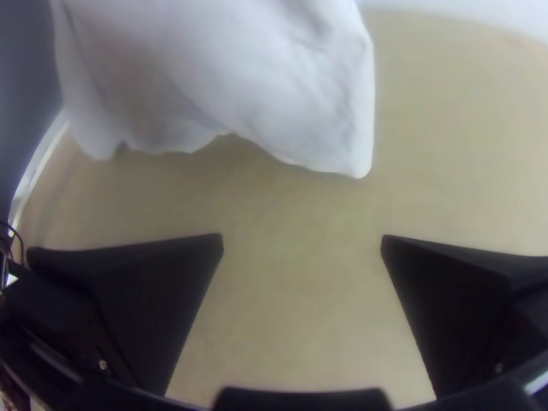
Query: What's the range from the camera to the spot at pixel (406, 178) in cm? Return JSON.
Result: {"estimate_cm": 18}
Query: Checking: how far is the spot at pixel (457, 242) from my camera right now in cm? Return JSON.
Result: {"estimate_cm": 14}
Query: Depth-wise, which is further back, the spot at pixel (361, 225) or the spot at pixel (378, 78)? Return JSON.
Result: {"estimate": "spot at pixel (378, 78)"}
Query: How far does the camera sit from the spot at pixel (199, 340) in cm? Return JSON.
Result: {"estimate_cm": 18}
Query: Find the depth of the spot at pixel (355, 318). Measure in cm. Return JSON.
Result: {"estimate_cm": 15}
